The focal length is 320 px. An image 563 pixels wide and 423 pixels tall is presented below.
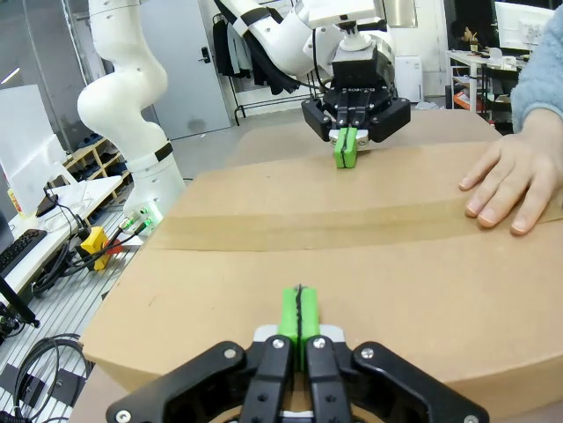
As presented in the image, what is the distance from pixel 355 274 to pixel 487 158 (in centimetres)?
16.3

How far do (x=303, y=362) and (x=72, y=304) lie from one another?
0.693 metres

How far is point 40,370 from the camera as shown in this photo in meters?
0.427

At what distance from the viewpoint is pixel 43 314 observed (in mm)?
568

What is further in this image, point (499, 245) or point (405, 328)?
point (499, 245)

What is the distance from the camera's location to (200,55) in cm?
330.4

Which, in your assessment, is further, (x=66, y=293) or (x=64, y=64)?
(x=64, y=64)

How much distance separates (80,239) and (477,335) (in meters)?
0.776

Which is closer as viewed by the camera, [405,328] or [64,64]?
[405,328]

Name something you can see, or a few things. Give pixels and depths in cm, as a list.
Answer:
- box (335,265): 18.6 cm

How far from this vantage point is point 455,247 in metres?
0.178

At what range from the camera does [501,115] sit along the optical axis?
2178 millimetres

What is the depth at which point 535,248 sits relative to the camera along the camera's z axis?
0.151 m

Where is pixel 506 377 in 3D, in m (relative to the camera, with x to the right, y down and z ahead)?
(0.106, 0.075, 0.107)

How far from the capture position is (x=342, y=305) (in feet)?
0.523

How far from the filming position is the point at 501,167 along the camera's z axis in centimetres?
20.3

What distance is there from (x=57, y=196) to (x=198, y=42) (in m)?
3.017

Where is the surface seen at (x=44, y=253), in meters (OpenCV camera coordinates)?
(-0.637, 0.092, 0.669)
